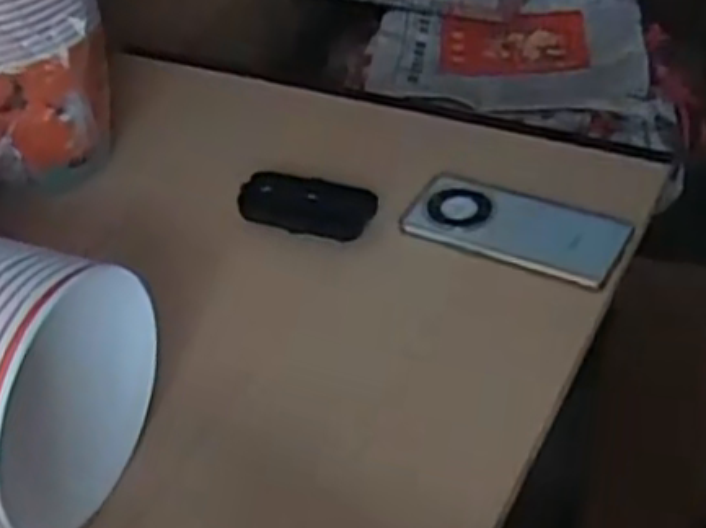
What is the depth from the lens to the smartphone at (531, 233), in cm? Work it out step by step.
Opposite edges: (417, 196), (622, 259)
Actual span across the view ≈ 16.7 cm
Apparent span = sqrt((622 - 417)^2 + (259 - 196)^2) = 214 px
Focal length ≈ 970 px
Distance from the camera = focal length * actual span / apparent span = 970 * 16.7 / 214 = 75.7 cm
